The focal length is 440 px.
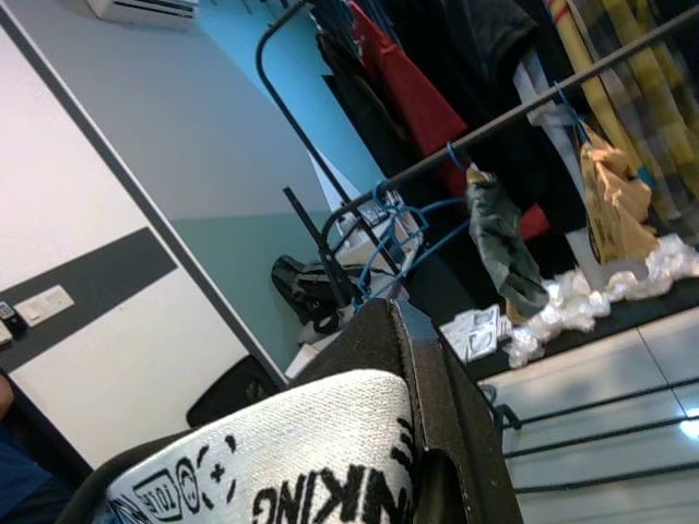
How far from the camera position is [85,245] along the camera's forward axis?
1437 millimetres

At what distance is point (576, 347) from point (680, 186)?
2.852ft

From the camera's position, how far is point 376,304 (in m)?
0.095

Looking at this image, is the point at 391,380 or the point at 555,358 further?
the point at 555,358

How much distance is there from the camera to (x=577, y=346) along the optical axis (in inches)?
56.02

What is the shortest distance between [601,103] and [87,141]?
65.22 inches

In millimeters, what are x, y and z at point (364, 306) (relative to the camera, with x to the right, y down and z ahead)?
(3, 11, 98)

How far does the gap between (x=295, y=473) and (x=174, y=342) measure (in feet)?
5.381

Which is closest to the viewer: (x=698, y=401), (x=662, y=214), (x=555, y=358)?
(x=662, y=214)

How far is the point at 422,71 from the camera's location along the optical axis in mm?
869

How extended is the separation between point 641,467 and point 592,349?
448mm

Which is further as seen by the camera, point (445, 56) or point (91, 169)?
point (91, 169)

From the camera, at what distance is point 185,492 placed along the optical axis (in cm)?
7.9

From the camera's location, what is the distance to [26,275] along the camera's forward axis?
1255 millimetres

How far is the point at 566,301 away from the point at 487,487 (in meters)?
1.671

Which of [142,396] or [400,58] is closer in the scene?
[400,58]

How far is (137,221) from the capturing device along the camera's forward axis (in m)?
1.638

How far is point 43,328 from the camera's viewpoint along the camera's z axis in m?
1.241

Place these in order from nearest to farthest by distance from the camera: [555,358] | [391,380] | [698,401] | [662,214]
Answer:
[391,380] < [662,214] < [698,401] < [555,358]

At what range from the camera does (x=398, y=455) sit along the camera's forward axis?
6.3 centimetres

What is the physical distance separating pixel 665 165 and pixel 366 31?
57.7 centimetres

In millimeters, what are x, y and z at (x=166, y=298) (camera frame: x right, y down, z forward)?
(-674, 155, 1604)

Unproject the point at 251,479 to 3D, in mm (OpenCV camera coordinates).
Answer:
(-16, 35, 69)
